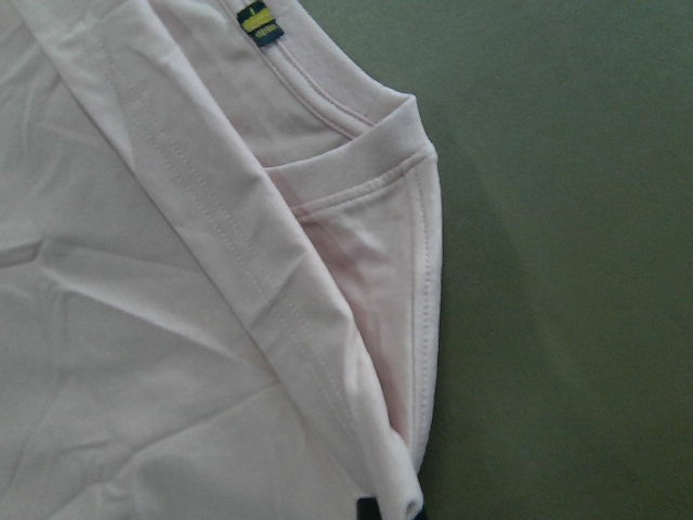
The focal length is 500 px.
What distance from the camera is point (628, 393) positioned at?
0.573 ft

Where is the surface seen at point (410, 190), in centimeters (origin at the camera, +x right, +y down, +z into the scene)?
(2.3, -2.5, 18.1)

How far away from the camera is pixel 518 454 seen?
0.578 feet

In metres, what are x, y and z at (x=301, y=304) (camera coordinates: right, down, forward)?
(-0.016, 0.016, 0.176)

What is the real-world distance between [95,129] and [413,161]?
0.400ft

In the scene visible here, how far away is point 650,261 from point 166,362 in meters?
0.18

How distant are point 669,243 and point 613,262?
0.80 inches

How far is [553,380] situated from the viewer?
17.6 centimetres

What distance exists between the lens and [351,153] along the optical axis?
183 mm

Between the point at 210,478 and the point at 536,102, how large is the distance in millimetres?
179

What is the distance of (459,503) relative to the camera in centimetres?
17.7

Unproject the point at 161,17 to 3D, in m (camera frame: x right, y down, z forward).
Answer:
(-0.071, -0.092, 0.192)

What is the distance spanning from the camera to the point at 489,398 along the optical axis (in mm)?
177

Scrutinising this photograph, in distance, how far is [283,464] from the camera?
0.18 m

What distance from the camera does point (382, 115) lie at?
0.599 feet

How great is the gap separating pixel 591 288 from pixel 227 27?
0.540ft

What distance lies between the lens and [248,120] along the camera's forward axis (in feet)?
0.62

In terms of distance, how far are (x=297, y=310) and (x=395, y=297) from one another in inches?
1.38
